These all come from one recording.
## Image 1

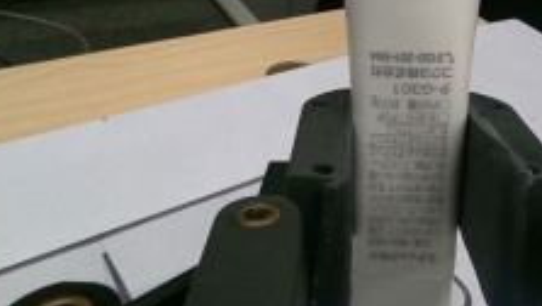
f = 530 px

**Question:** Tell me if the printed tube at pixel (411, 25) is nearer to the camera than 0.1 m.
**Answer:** yep

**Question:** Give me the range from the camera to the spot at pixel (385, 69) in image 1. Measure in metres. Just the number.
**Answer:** 0.084

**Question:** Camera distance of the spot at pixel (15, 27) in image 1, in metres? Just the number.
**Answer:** 1.564

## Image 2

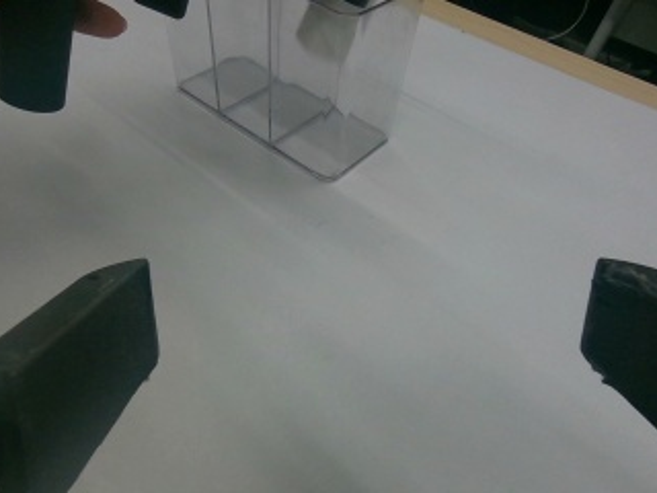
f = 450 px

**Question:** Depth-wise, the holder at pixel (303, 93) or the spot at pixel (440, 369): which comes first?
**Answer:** spot at pixel (440, 369)

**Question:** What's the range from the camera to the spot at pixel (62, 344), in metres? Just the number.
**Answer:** 0.061

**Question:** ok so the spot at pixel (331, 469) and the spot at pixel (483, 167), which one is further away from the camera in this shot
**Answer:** spot at pixel (483, 167)

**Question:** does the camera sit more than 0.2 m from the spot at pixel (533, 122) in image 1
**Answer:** yep

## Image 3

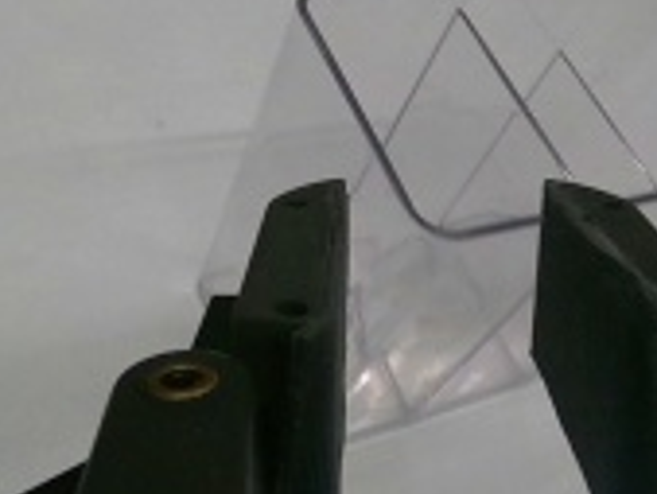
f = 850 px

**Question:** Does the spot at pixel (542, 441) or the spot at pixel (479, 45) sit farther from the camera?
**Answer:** spot at pixel (542, 441)

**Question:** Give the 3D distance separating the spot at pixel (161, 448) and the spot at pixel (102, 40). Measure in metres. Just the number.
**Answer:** 0.241

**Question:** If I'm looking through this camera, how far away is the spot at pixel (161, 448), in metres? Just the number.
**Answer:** 0.065

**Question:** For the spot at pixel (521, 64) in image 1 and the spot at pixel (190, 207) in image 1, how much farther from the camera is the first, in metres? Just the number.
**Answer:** 0.269

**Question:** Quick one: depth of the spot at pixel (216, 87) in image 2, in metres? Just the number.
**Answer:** 0.245

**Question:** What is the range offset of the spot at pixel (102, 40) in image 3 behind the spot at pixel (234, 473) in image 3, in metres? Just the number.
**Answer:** 0.220

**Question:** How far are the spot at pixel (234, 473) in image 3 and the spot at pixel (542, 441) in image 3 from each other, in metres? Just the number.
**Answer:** 0.199

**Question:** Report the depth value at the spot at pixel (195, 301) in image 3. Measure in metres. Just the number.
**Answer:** 0.237

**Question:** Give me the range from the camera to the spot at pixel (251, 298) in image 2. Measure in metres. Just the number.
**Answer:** 0.183

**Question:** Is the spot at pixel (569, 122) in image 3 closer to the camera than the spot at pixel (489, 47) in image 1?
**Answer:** yep

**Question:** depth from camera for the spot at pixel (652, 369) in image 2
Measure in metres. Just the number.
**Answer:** 0.074

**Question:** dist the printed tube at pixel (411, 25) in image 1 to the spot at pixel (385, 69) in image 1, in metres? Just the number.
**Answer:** 0.009

